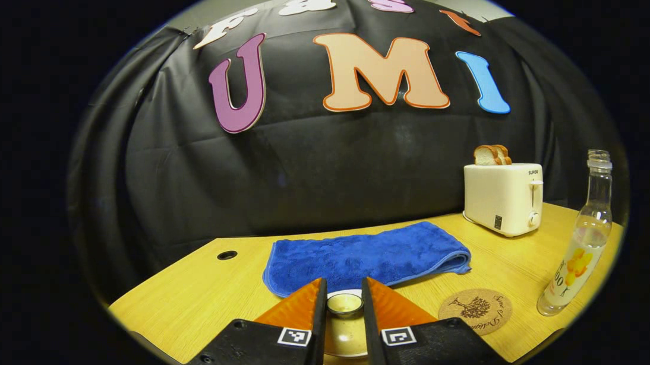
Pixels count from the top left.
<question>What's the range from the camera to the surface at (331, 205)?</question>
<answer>0.481 metres</answer>
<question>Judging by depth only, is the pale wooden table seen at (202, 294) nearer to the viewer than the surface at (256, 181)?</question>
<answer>yes</answer>
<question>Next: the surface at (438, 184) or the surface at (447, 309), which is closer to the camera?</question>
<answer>the surface at (447, 309)</answer>
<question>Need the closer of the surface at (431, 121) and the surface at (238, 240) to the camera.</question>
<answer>the surface at (431, 121)</answer>
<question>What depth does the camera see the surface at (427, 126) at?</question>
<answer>0.412 metres</answer>
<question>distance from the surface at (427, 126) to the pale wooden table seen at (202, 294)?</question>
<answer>0.619 metres</answer>
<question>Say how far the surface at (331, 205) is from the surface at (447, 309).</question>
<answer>0.381 metres</answer>
